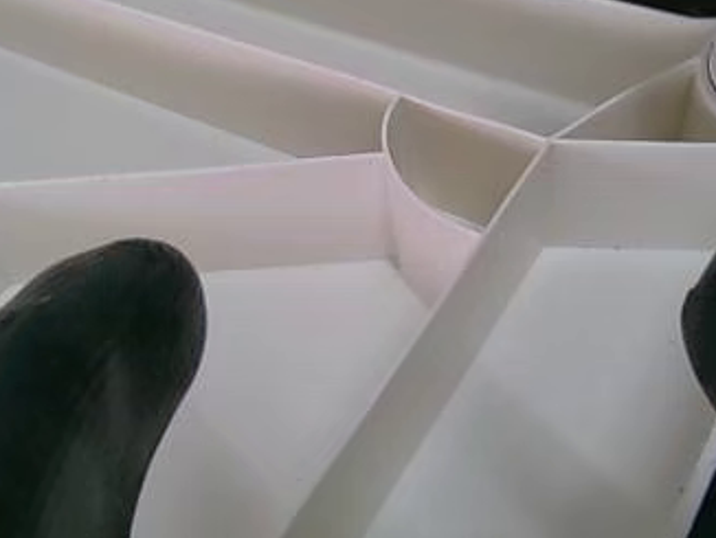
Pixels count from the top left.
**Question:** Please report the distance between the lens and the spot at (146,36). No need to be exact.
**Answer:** ~24 centimetres

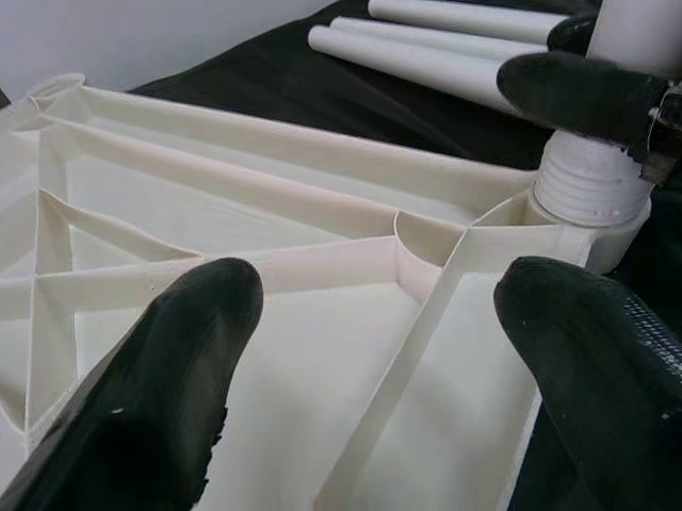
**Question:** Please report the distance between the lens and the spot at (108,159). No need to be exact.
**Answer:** ~36 centimetres

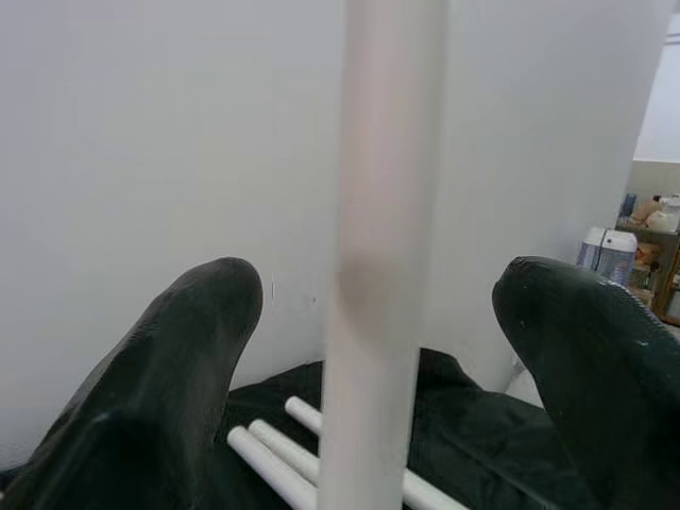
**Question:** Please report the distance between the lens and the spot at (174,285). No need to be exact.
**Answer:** ~8 centimetres

